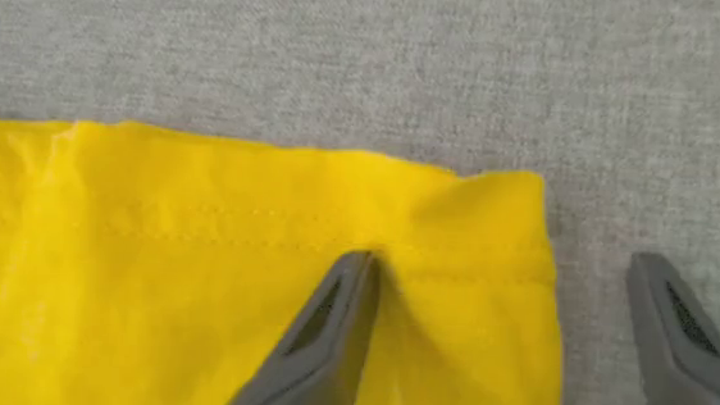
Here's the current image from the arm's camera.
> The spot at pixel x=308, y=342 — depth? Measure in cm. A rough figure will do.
9
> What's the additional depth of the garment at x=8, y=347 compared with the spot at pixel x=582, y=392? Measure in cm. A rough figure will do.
3
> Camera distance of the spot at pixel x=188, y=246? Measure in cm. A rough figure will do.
12
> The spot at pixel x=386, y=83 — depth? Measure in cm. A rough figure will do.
11
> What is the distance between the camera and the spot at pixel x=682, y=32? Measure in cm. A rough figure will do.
10
